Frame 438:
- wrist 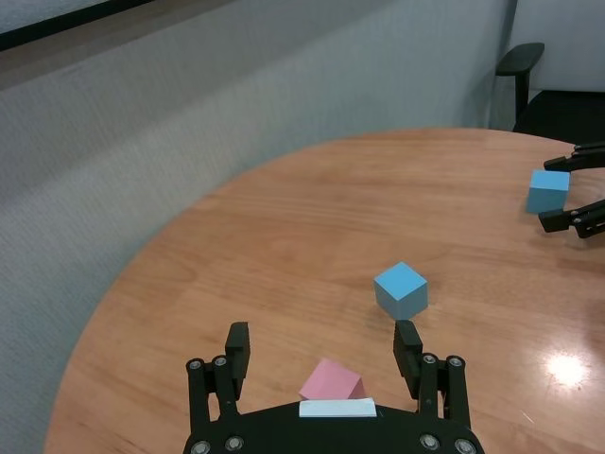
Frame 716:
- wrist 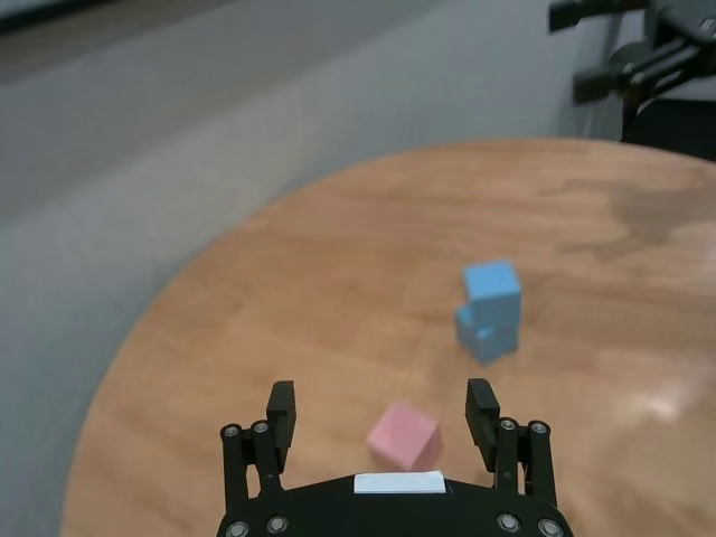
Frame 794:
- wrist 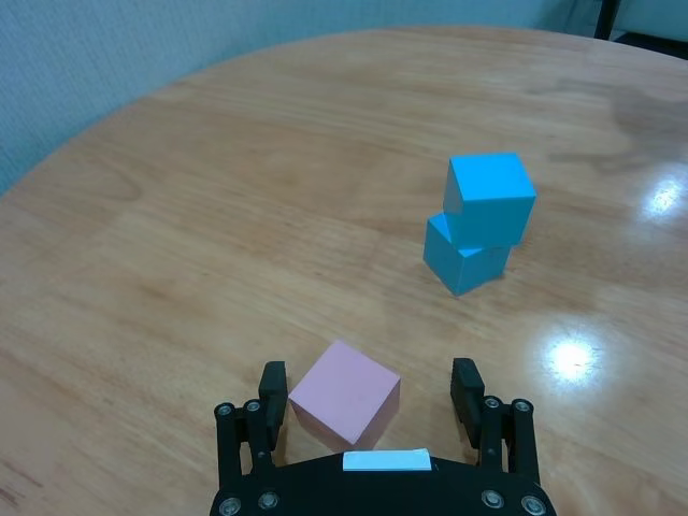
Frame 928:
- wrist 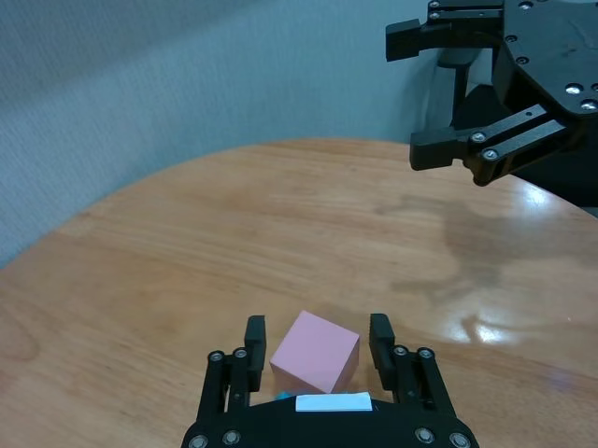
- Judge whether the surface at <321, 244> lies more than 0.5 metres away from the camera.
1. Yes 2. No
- 2.
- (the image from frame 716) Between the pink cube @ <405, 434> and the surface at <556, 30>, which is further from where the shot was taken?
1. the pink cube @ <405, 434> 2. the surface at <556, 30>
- 2.
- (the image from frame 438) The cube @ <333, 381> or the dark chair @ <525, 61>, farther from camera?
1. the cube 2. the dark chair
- 2.
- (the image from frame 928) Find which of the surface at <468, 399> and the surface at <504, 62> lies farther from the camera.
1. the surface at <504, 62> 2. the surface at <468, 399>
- 2.
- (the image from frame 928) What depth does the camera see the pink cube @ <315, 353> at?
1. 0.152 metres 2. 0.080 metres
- 1.
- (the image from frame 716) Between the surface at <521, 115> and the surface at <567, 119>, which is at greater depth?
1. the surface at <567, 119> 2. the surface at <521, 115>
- 1.
